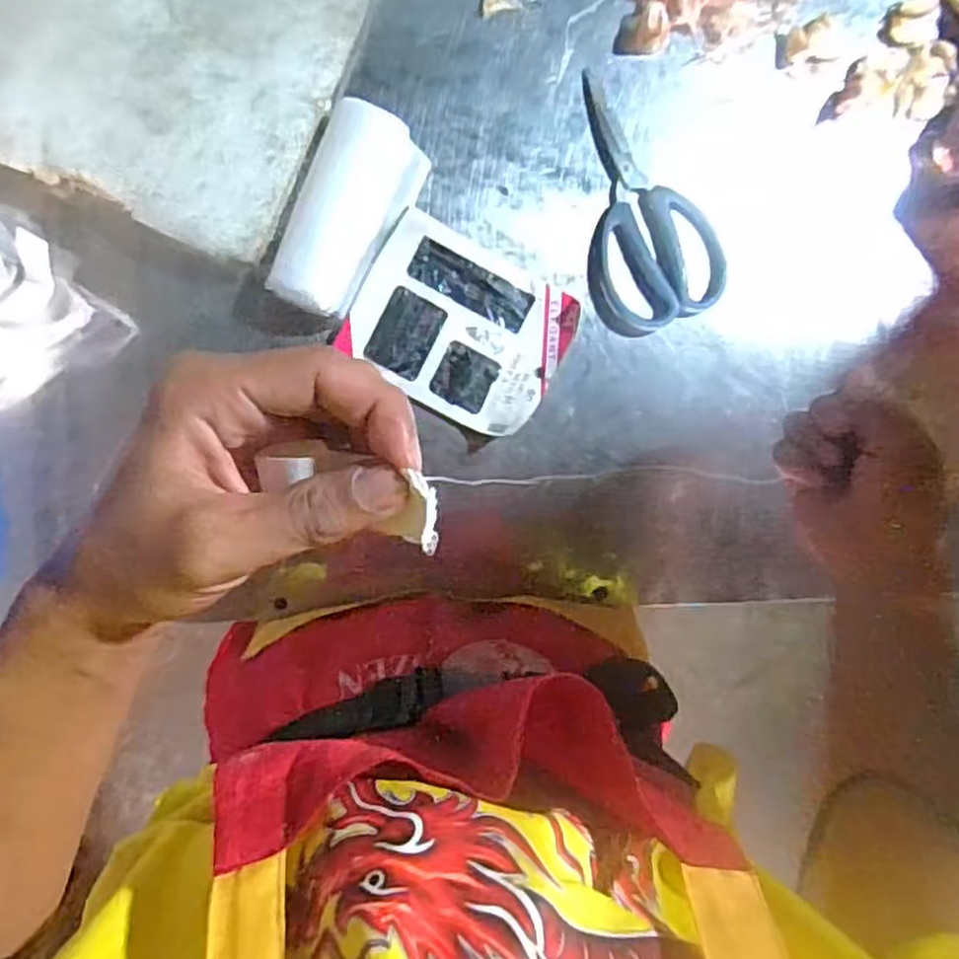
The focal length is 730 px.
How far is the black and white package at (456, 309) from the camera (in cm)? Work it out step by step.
Edges: (365, 276), (550, 380)
Actual size across the view: about 15.4 cm
Apparent size = sqrt((550 - 365)^2 + (380 - 276)^2) = 212 px
Distance from the camera = focal length * actual size / apparent size = 730 * 15.4 / 212 = 53.0 cm
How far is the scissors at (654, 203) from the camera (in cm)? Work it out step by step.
Edges: (598, 84), (604, 324)
Actual size across the view: about 17.8 cm
Apparent size = sqrt((604 - 598)^2 + (324 - 84)^2) = 240 px
Distance from the camera = focal length * actual size / apparent size = 730 * 17.8 / 240 = 54.1 cm
